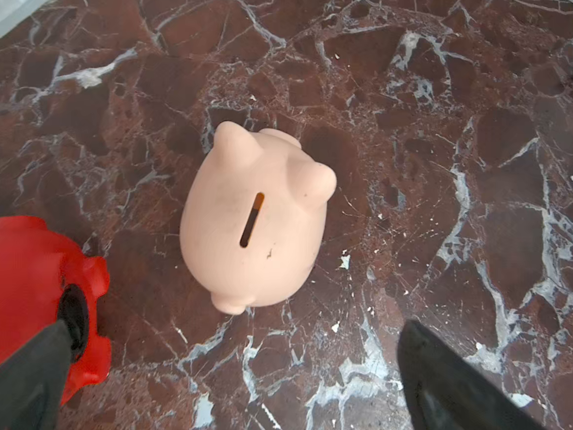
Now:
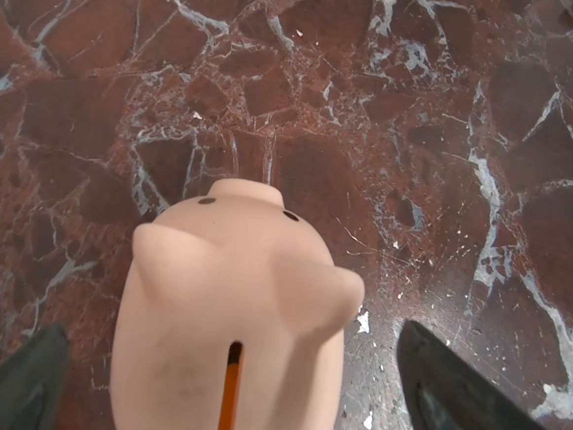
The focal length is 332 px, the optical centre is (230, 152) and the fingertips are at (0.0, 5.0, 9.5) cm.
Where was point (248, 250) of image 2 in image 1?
[276, 152]
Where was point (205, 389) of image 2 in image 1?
[240, 210]
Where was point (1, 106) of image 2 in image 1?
[127, 66]
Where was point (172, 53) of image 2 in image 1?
[243, 53]
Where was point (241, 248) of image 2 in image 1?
[272, 151]
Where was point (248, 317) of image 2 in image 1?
[270, 183]
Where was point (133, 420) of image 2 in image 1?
[198, 223]
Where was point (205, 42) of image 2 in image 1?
[267, 50]
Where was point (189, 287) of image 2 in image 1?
[241, 161]
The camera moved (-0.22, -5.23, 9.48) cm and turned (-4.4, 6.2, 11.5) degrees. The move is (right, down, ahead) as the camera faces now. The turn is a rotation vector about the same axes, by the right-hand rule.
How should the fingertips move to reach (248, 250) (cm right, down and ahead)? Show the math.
Match in image 1: (276, 152)
Lens distortion: small
With the camera's turn undone = (276, 152) rotated by (4.4, -6.2, -11.5) degrees = (237, 121)
Disparity in y = 121 - 250 = -129 px
Pixels from centre = 121 - 152 = -31 px
Depth = (focal length * move down - pixels from centre * move ahead) / disparity = (332 * (-5.23) - (-31) * 9.48) / (-129) = (-1736.36 - (-293.88)) / (-129) = -1442.48 / (-129) = 11.2 cm
Right of the camera ~ 0.6 cm
Down from the camera ~ 3.1 cm
From the fingertips = (right, down, depth) - fingertips = (0.6, 3.1, 11.2) - (0.0, 5.0, 9.5) = (0.6, -1.9, 1.7) cm
Between the fingers? no
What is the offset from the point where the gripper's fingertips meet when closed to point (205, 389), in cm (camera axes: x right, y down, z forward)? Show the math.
Match in image 1: (240, 210)
Lens distortion: small
With the camera's turn undone = (240, 210) rotated by (4.4, -6.2, -11.5) degrees = (213, 185)
Disparity in y = 185 - 389 = -204 px
Pixels from centre = 185 - 152 = 33 px
Depth = (focal length * move down - pixels from centre * move ahead) / disparity = (332 * (-5.23) - 33 * 9.48) / (-204) = (-1736.36 - 312.84) / (-204) = -2049.2 / (-204) = 10.0 cm
Right of the camera ~ -0.8 cm
Down from the camera ~ 6.7 cm
From the fingertips = (right, down, depth) - fingertips = (-0.8, 6.7, 10.0) - (0.0, 5.0, 9.5) = (-0.8, 1.7, 0.5) cm
Between the fingers? maybe
